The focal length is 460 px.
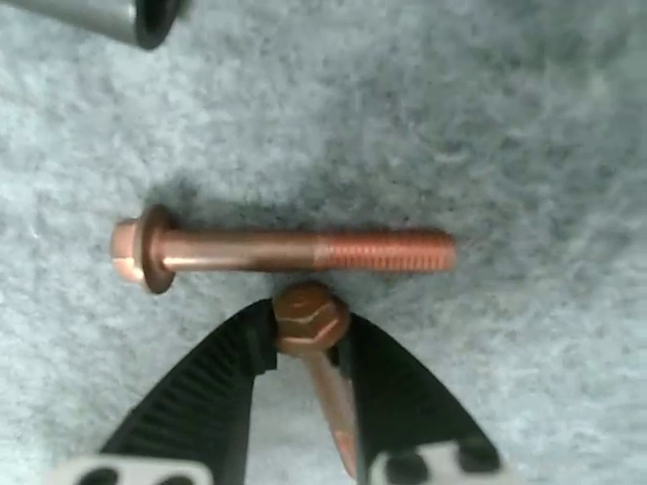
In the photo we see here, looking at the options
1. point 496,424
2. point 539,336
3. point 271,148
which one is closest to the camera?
point 271,148

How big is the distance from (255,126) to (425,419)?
6.6cm

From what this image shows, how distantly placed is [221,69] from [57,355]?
0.391 feet

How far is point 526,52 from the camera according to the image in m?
0.079

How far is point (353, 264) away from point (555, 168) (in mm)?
45

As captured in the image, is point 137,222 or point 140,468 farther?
point 137,222

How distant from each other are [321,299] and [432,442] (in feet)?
0.128

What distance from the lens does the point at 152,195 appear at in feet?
0.357

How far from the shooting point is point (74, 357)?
0.153 metres

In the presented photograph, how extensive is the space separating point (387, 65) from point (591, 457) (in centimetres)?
13.8

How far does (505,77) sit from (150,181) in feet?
0.257

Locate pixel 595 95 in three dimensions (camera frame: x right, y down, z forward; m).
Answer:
(0.049, -0.026, 0.082)

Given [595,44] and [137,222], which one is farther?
[137,222]

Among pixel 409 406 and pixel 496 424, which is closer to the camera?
pixel 409 406

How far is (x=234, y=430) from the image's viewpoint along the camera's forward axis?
0.089 meters

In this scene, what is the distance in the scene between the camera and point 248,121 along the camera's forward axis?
3.71 inches

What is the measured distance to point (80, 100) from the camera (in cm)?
9.7

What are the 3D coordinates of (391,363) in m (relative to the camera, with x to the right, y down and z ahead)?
(0.015, 0.026, 0.100)

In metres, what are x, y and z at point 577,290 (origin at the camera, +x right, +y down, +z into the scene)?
(0.060, 0.011, 0.107)

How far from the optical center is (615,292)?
4.17 inches

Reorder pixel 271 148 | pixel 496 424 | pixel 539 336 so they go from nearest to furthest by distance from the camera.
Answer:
pixel 271 148 < pixel 539 336 < pixel 496 424

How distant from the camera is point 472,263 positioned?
107mm

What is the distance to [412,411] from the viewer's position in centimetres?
8.7
